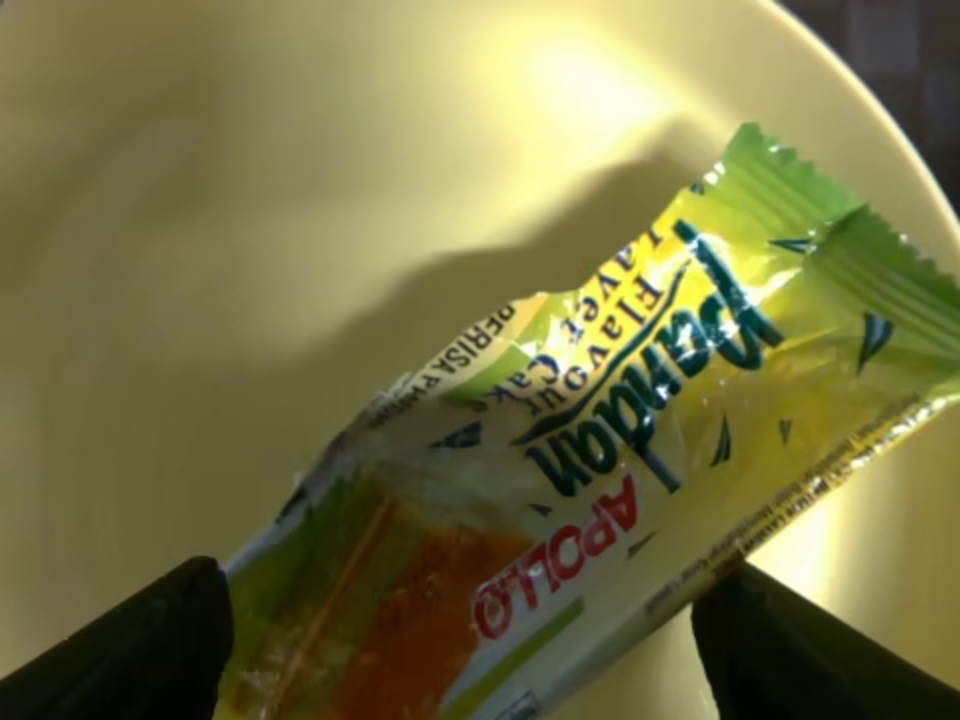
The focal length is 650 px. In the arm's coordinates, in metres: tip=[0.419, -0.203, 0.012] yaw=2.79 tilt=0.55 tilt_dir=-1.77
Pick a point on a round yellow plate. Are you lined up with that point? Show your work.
Round yellow plate: at (193, 201)
Where the gripper would land: (460, 568)
Offset right in the image ≈ -0.050 m
Offset up in the image ≈ 0.065 m
Image right, in the arm's axes = (cos(yaw), sin(yaw)) = (cos(2.79), sin(2.79)) = (-0.939, 0.344)
Image up, in the arm's axes = (-sin(yaw), cos(yaw)) = (-0.344, -0.939)
Move = offset right · image right + offset up · image up = -0.050 · (-0.939, 0.344) + 0.065 · (-0.344, -0.939) = (0.025, -0.078) m
Goal = tip + move = (0.419, -0.203) + (0.025, -0.078) = (0.444, -0.281) m
Length of the move = √(0.025² + (-0.078)²) = 0.082 m
Lined up (within 0.02 m)? 0.082 ≥ 0.02, so no
